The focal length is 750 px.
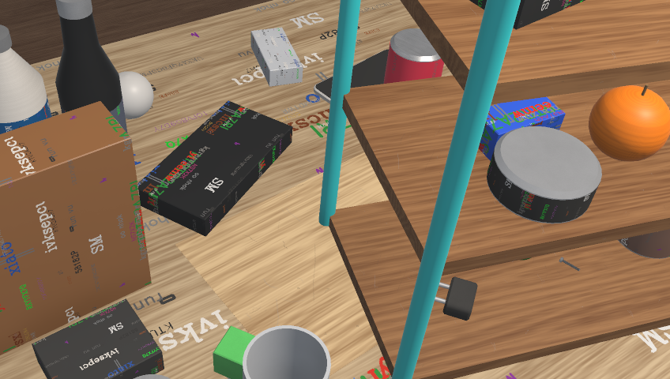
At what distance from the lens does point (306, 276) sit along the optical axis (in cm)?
75.2

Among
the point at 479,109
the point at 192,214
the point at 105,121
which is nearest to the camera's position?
the point at 479,109

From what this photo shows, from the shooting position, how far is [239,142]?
0.850 m

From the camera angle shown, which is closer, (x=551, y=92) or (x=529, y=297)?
(x=551, y=92)

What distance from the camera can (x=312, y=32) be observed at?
1.074m

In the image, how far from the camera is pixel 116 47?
100.8 cm

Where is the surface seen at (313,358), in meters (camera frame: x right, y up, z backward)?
(-0.018, -0.141, -0.622)

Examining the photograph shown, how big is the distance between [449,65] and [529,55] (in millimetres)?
49

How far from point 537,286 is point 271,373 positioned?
0.284m

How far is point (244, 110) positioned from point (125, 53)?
0.732 feet

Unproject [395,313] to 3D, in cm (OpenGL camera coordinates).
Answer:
(5.7, -11.8, -70.9)

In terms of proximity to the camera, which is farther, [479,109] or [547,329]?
[547,329]

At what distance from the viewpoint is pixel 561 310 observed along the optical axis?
28.68 inches

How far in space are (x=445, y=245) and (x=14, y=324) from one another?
0.385 metres

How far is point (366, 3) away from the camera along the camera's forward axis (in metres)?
1.146

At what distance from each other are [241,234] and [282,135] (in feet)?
0.461

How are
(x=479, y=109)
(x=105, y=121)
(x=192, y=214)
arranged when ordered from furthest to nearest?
(x=192, y=214) → (x=105, y=121) → (x=479, y=109)

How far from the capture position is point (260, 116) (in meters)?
0.887

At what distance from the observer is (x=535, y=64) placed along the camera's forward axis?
0.452m

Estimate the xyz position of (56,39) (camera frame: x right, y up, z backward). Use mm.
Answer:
(-870, 470, -2332)

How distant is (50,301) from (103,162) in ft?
0.489

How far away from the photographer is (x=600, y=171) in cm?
58.5

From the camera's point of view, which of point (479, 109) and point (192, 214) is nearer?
point (479, 109)
